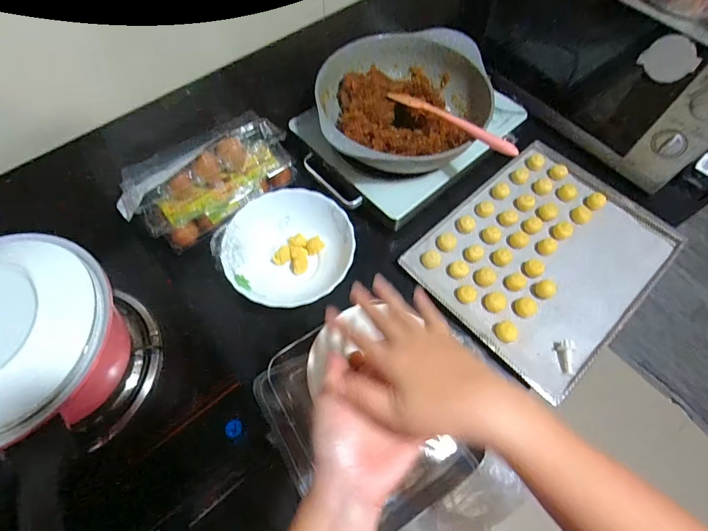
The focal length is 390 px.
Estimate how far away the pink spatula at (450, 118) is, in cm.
61.6
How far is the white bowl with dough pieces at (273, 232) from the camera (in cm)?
60.9
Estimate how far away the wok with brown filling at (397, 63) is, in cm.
67.3
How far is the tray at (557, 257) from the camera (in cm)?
65.5
